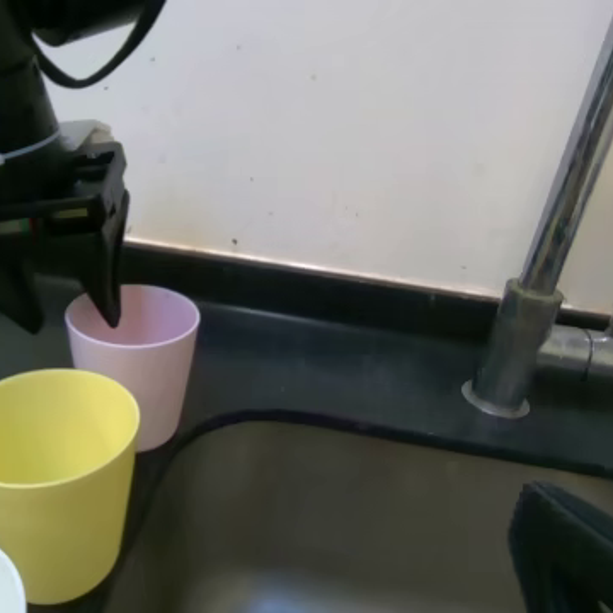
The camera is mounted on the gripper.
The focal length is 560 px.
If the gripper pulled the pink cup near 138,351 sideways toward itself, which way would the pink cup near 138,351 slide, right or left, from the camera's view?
Right

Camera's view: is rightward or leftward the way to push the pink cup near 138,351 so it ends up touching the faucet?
Rightward

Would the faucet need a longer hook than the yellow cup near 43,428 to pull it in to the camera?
Yes

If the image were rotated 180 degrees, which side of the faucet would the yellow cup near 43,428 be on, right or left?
Right

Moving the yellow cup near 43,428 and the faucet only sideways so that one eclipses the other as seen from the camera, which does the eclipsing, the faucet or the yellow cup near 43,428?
The yellow cup

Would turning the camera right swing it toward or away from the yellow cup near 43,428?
Away from

